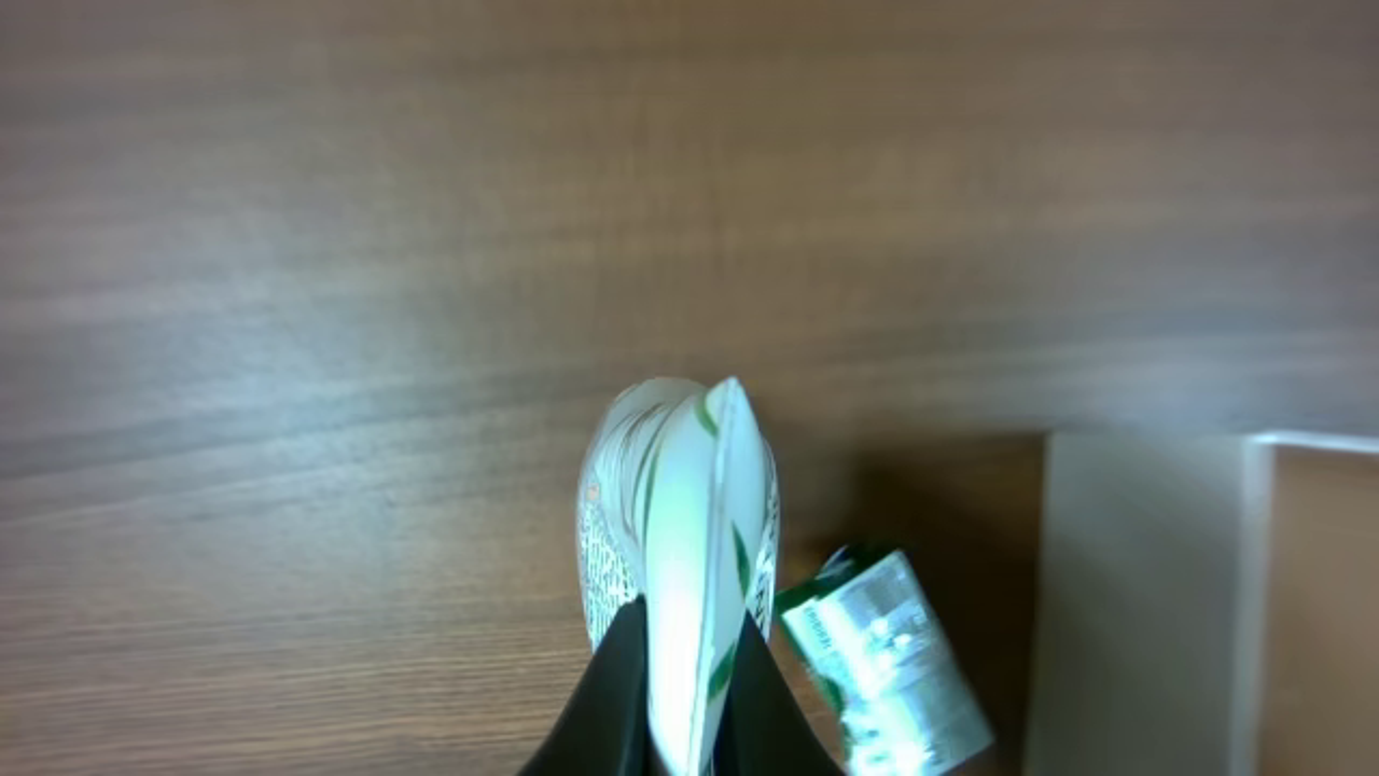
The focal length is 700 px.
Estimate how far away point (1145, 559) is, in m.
0.246
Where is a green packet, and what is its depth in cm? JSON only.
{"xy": [858, 624], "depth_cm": 26.8}
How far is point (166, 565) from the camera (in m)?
0.279
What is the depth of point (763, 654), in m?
0.076
